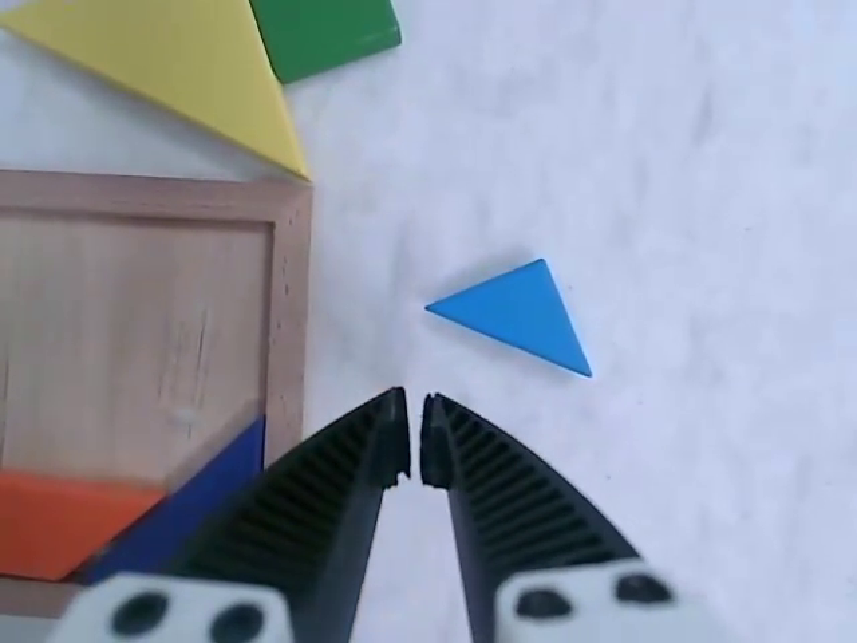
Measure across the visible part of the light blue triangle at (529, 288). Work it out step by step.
Actual size ≈ 2.5 cm
Endpoints: (507, 343), (542, 259)
Apparent size = sqrt((542 - 507)^2 + (343 - 259)^2) = 91 px
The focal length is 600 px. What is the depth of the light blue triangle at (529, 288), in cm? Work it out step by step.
Distance from the camera = focal length * actual size / apparent size = 600 * 2.5 / 91 = 16.5 cm
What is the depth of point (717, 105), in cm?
16.8
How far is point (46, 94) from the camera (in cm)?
16.9
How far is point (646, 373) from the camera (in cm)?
16.9
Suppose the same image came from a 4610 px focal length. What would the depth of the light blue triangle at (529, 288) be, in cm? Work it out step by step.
Distance from the camera = focal length * actual size / apparent size = 4610 * 2.5 / 91 = 126.6 cm
